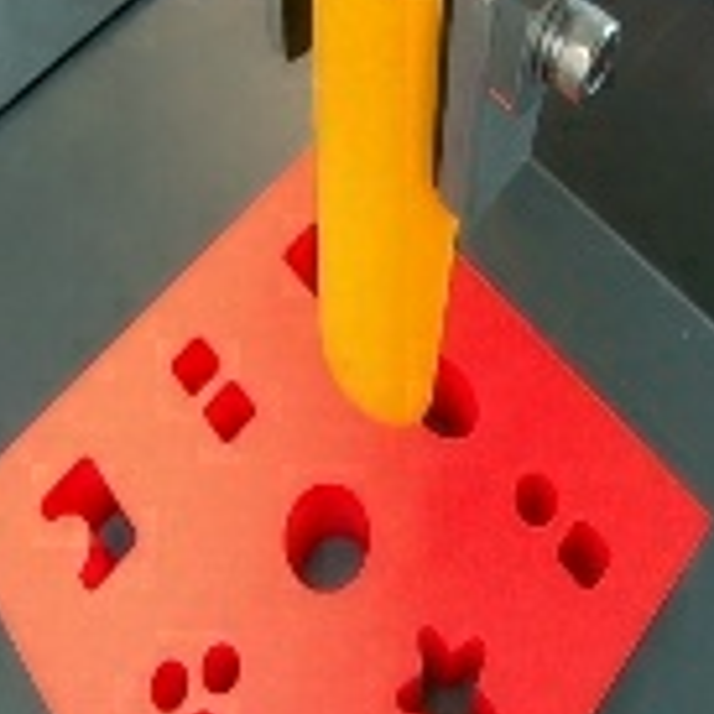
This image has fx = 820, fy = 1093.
How far is the peg at (383, 164) from where the picture was taken in cm? No need to be exact. Digits only. 14
Depth to the block at (325, 528), please. (Unit: cm) No need to be exact. Digits only. 38
For this image, determine the depth of the spot at (174, 528). (Unit: cm) No need to be exact. Digits only. 34
Depth check: is the spot at (388, 351) in front of the spot at (80, 341) from the camera's point of view? True or false? True
From the spot at (190, 211), how far is the peg at (383, 164) in cm? No need to be exact. Digits only. 34
